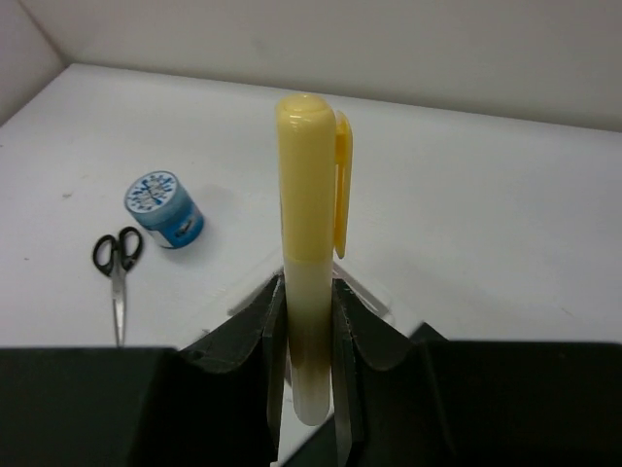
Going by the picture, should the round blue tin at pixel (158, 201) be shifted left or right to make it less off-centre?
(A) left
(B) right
(B) right
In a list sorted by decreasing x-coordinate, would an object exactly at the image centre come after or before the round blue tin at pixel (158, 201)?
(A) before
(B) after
(A) before
